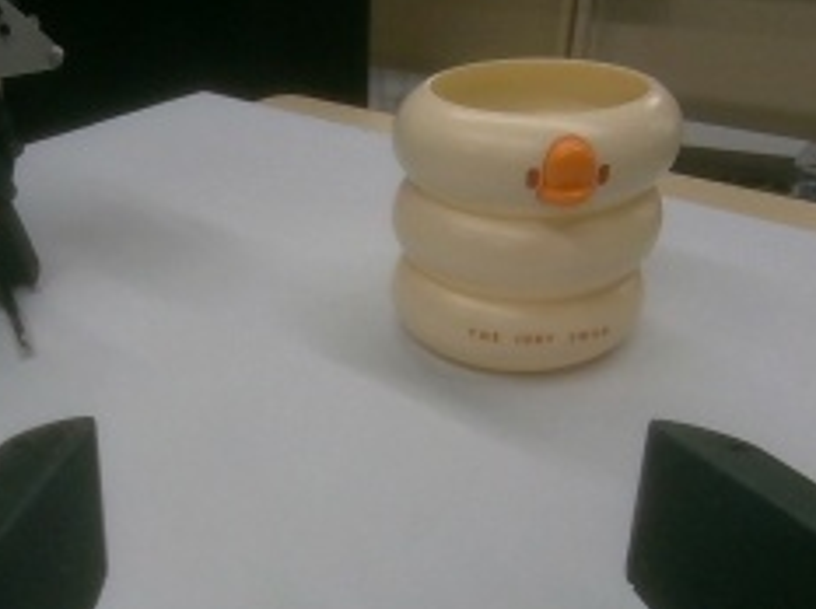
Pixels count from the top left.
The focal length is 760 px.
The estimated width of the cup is 0.098 m.
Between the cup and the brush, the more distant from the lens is the brush.
